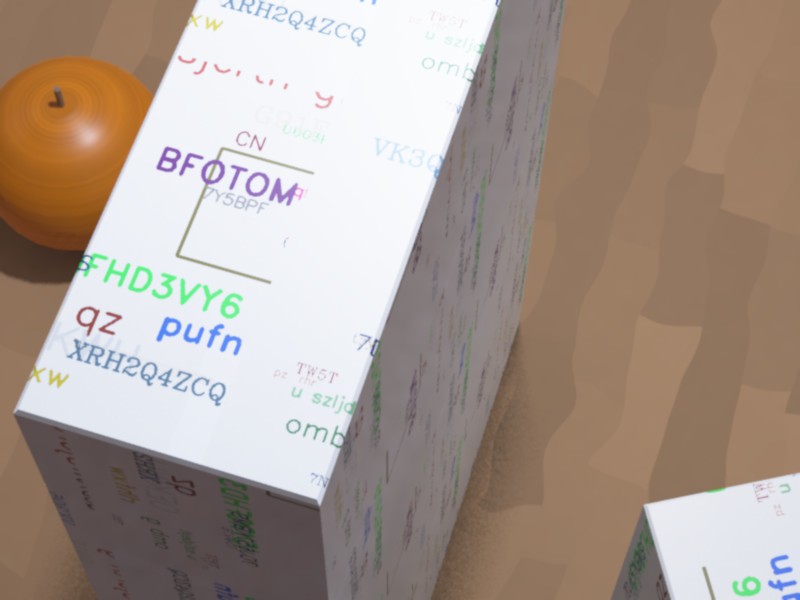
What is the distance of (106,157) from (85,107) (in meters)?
0.019

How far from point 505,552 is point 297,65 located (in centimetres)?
31.8

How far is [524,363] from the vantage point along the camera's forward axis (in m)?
0.676

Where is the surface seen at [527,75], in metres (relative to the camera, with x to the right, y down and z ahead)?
(0.032, -0.056, 0.462)

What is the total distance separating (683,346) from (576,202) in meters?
0.071

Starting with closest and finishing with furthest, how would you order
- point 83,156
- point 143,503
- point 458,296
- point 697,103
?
point 143,503 < point 458,296 < point 83,156 < point 697,103

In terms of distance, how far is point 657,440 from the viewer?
0.663 m

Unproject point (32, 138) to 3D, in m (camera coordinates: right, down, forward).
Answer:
(-0.128, -0.056, 0.644)

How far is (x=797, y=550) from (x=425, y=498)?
0.110 m

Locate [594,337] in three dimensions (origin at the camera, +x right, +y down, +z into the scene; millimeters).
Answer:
(72, 14, 681)

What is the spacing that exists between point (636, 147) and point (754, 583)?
0.304m

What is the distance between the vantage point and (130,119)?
2.144ft

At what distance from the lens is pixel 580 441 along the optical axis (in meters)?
0.662

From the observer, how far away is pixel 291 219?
1.130ft

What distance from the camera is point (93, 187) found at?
647 mm

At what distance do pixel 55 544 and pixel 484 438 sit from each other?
15.5cm

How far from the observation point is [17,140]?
0.646m

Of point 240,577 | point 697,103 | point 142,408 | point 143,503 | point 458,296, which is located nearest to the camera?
point 142,408

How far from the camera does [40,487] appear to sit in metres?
0.653

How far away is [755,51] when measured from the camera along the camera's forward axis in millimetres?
739

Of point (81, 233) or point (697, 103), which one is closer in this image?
point (81, 233)

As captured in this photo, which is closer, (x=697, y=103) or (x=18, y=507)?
(x=18, y=507)

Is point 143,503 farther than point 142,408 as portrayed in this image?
Yes
